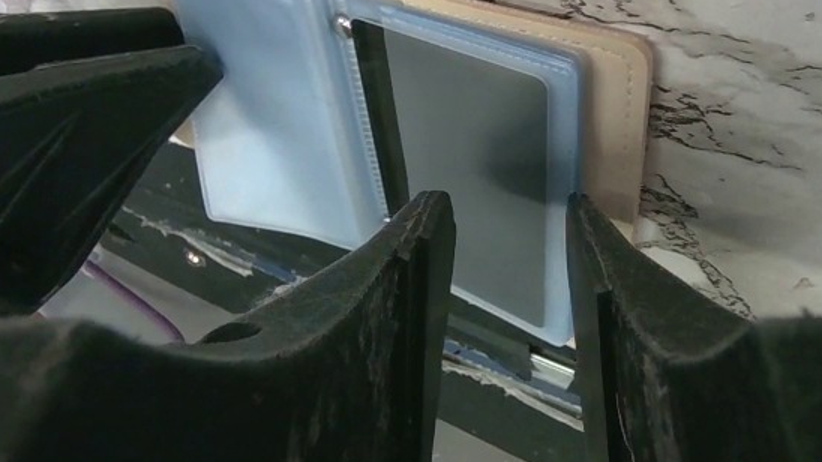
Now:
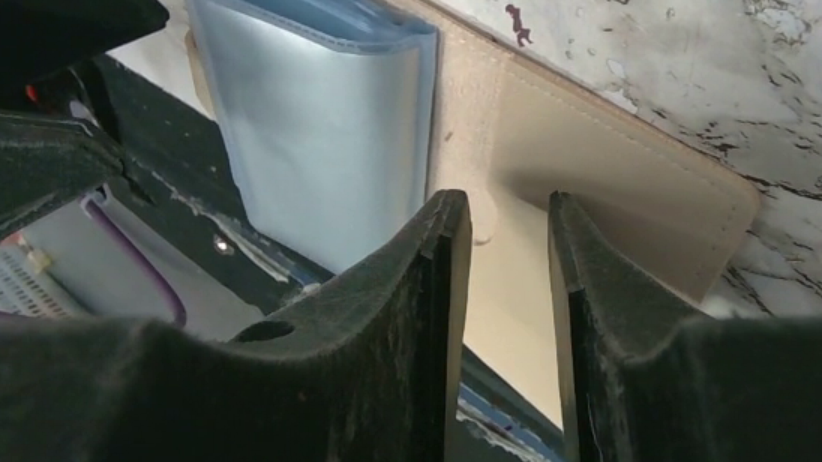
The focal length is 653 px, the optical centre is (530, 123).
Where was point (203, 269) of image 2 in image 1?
[190, 292]
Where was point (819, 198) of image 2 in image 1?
[569, 16]
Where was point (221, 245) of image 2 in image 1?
[193, 258]
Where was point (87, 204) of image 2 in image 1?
[87, 266]
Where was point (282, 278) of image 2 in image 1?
[247, 272]
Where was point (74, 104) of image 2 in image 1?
hidden
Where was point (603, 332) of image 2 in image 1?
on the gripper
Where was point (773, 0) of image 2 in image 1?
out of view
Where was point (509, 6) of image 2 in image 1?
out of view
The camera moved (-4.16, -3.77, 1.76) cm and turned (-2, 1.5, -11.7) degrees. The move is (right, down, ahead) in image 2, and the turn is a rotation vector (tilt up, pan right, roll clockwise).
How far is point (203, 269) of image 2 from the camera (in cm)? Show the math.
Same point in image 1: (190, 292)
Lens distortion: small
With the camera's turn undone = (190, 292) rotated by (2, -1.5, 11.7) degrees = (145, 196)
Parallax in y = 196 - 269 = -73 px
Pixels from centre = 196 - 123 = 73 px
Depth = (focal length * move down - pixels from centre * move ahead) / parallax = (653 * (-3.77) - 73 * 1.76) / (-73) = (-2461.81 - 128.48) / (-73) = -2590.29 / (-73) = 35.5 cm
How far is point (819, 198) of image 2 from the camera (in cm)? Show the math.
Same point in image 1: (569, 16)
Lens distortion: small
With the camera's turn undone = (569, 16) rotated by (2, -1.5, 11.7) degrees = (575, 1)
Parallax in x = 575 - 819 = -244 px
Pixels from centre = 575 - 530 = 45 px
Depth = (focal length * move right - pixels from centre * move ahead) / parallax = (653 * (-4.16) - 45 * 1.76) / (-244) = (-2716.48 - 79.2) / (-244) = -2795.68 / (-244) = 11.5 cm
